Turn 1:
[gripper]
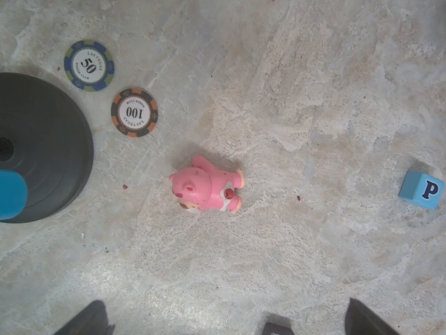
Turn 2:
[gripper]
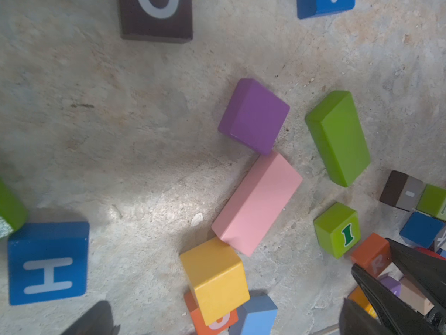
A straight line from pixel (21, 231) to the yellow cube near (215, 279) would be 0.091 m long.
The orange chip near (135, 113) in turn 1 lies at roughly 0.218 m from the camera.
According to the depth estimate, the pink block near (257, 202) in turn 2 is 0.148 m from the camera.
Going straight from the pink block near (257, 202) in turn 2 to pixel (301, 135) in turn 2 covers 0.055 m.
